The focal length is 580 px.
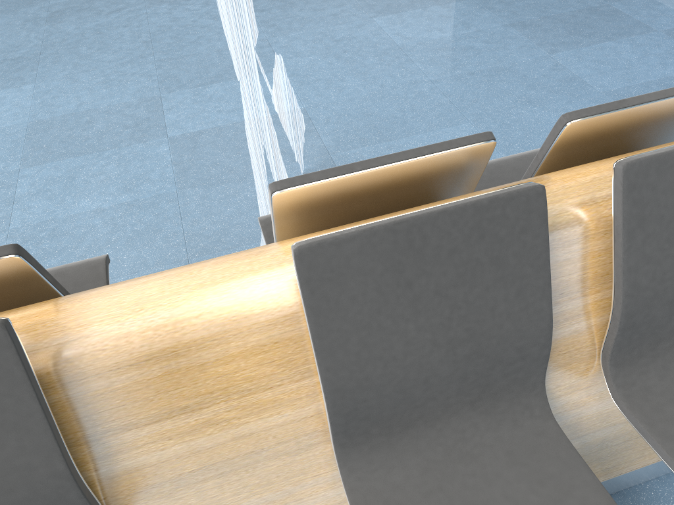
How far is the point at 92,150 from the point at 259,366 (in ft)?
7.47

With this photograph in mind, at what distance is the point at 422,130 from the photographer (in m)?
2.90

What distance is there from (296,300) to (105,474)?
511 mm

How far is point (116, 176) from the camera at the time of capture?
2.80 m

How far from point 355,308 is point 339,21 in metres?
3.36

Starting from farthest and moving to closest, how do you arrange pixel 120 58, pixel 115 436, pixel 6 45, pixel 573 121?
pixel 6 45, pixel 120 58, pixel 573 121, pixel 115 436

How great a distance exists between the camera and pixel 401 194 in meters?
1.31

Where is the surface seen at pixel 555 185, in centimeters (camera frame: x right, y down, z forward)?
(47, -14, 125)

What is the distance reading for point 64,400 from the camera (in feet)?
3.50

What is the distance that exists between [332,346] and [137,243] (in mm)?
1588

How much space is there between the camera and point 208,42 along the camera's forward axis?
3.88 metres

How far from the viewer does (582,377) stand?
1372 mm

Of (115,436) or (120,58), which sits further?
(120,58)

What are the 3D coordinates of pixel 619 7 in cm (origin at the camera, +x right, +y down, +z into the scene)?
(185, -160, 381)

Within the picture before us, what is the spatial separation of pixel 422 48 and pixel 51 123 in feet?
7.22

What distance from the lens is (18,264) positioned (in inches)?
43.0

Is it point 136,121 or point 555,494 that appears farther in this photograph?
point 136,121

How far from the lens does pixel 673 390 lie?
4.35 ft

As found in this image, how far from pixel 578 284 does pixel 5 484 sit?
118cm

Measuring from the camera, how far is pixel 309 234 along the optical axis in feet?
4.02

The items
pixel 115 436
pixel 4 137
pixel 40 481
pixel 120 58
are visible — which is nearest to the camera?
pixel 40 481

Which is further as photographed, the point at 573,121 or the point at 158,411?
the point at 573,121

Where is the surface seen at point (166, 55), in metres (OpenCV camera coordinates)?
(-1.10, -1.28, 3.78)
